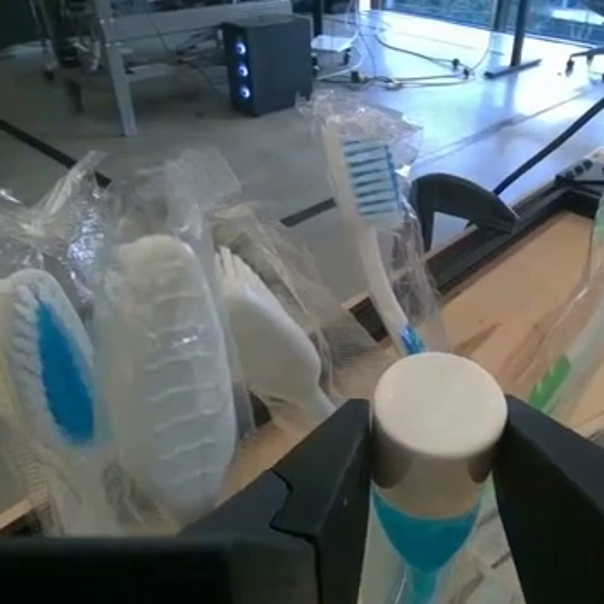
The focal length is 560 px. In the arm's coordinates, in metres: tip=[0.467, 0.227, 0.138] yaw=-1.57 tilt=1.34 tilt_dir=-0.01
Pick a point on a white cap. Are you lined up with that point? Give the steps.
White cap: pixel (435, 413)
Going straight down, the gripper lands at: (434, 411)
Offset right in the picture ≈ -0.002 m
Offset up in the picture ≈ -0.015 m
Picture right, in the arm's axes = (cos(yaw), sin(yaw)) = (cos(-1.57), sin(-1.57)) = (0.001, -1.000)
Picture up, in the arm's axes = (-sin(yaw), cos(yaw)) = (1.000, 0.001)
Move = offset right × picture right + offset up × picture up = -0.002 × (0.001, -1.000) + (-0.015) × (1.000, 0.001) = (-0.015, 0.002) m
New position = tip + move = (0.467, 0.227) + (-0.015, 0.002) = (0.452, 0.229) m
Distance to move = √((-0.015)² + 0.002²) = 0.015 m
Lined up (within 0.02 m)? 0.015 < 0.02, so yes
